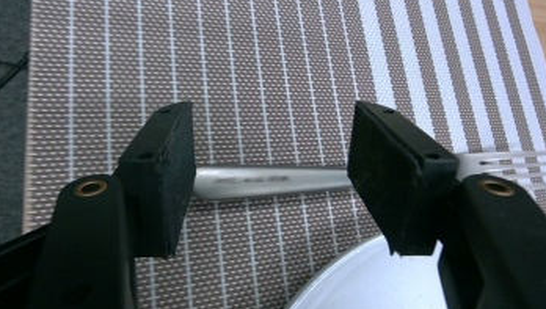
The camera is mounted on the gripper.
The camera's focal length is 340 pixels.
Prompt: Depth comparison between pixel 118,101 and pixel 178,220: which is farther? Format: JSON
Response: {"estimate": "pixel 118,101"}

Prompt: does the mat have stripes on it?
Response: yes, it does

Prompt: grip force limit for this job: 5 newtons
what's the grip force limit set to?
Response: 5 newtons

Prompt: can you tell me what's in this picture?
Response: a black gripper is positioned over a silver fork on a striped woven mat, with part of a white plate at the bottom.

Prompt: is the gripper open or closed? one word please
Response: open

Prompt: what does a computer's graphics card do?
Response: it processes and renders the images that get shown on the screen.

